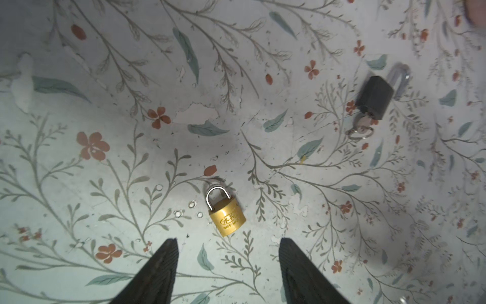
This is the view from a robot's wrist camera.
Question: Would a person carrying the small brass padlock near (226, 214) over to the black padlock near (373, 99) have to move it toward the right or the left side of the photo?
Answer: Right

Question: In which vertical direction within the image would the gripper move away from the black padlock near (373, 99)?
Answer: Down

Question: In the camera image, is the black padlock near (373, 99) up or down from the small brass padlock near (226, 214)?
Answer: Up

